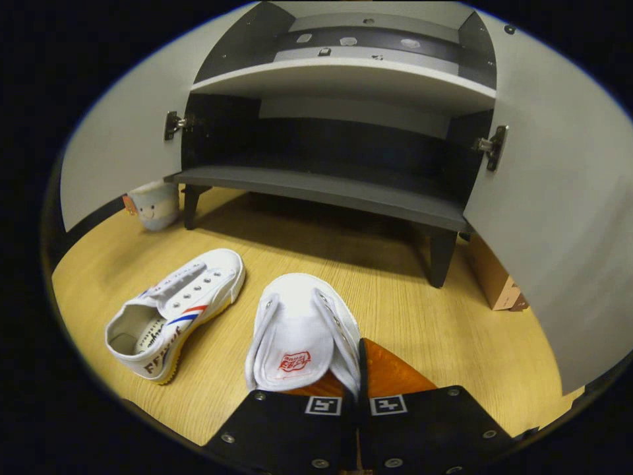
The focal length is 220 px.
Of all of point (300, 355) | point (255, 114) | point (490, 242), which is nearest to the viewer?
point (300, 355)

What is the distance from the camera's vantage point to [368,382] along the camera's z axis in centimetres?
7.7

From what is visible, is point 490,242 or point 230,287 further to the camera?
point 230,287

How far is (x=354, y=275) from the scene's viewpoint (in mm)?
290

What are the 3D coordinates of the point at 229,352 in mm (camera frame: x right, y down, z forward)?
(-93, 126, 168)

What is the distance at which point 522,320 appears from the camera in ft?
0.613

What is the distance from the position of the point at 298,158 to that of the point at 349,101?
20.2cm

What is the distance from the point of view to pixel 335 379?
8.7cm

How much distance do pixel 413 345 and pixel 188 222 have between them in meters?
0.426

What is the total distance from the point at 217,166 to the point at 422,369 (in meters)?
0.466

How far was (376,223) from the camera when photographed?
16.88 inches

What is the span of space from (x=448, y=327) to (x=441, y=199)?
0.214 m

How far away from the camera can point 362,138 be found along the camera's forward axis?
1.437ft

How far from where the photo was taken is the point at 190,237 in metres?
0.338

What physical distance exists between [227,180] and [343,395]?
30.6 cm

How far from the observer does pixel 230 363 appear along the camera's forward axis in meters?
0.157

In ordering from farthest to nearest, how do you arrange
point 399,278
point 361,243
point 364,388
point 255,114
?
1. point 255,114
2. point 361,243
3. point 399,278
4. point 364,388

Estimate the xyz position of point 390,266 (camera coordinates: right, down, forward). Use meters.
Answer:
(0.115, 0.052, 0.310)

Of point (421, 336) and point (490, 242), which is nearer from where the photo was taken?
point (490, 242)

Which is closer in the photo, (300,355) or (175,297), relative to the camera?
(300,355)

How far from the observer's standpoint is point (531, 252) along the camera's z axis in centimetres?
9.1

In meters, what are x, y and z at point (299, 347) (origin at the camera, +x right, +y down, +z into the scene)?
(-0.013, 0.078, 0.116)

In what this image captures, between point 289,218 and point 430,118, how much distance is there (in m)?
0.411
